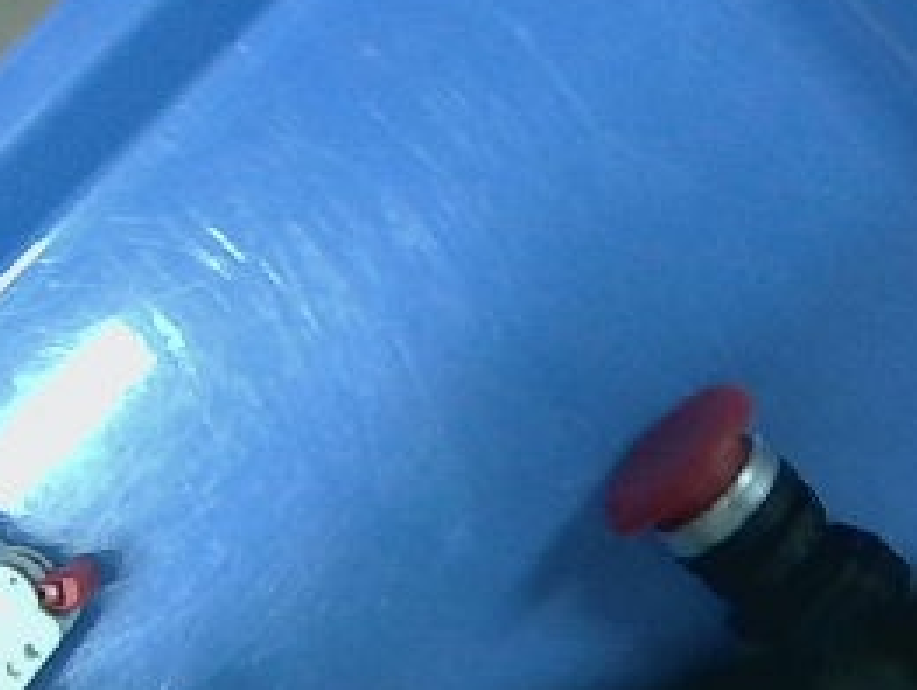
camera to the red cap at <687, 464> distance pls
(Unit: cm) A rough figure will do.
30 cm
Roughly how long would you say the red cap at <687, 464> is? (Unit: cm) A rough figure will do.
4 cm
